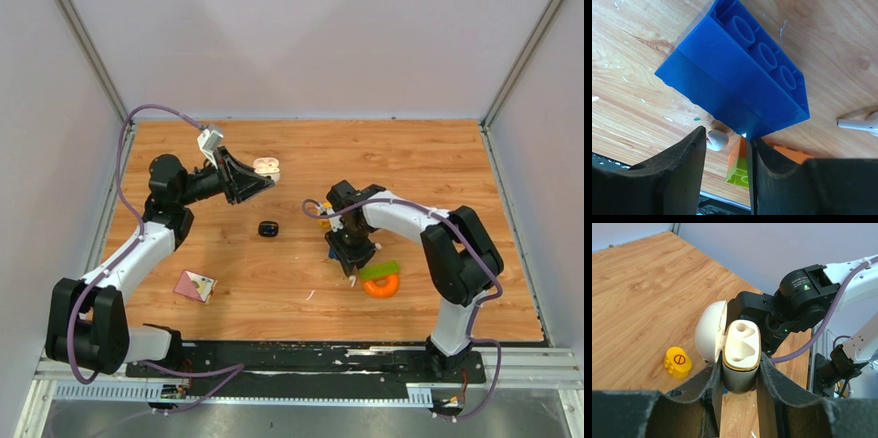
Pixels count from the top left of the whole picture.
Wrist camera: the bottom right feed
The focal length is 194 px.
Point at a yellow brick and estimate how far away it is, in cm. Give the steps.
Pixel: (678, 362)
Edge pixels: (667, 370), (687, 355)
Apparent size = √((687 − 667)² + (370 − 355)²) = 25 px
Actual size ≈ 5.0 cm
Depth = focal length × actual size ÷ apparent size = 194 × 5.0 ÷ 25 = 38.8 cm
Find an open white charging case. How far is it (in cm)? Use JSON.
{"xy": [741, 357], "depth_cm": 11.2}
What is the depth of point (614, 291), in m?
0.473
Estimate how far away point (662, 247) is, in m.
0.686
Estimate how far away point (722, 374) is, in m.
0.120
